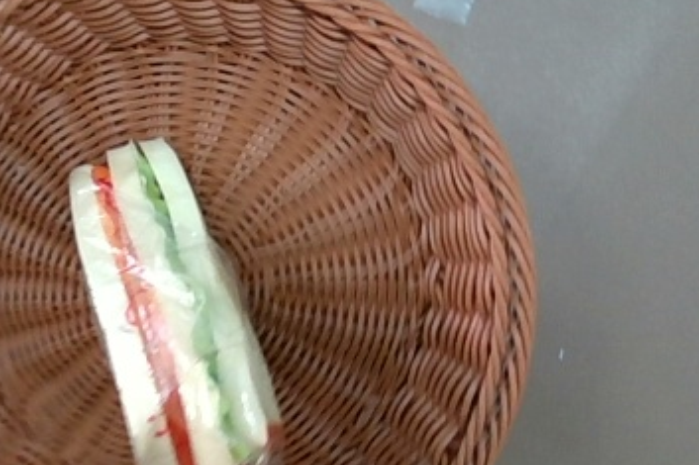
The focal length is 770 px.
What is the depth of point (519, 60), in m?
0.341
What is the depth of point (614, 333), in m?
0.354
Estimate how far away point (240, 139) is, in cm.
34.4
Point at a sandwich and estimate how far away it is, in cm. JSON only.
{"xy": [171, 321], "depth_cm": 27.1}
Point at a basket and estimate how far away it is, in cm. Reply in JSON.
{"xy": [399, 218], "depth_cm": 34.4}
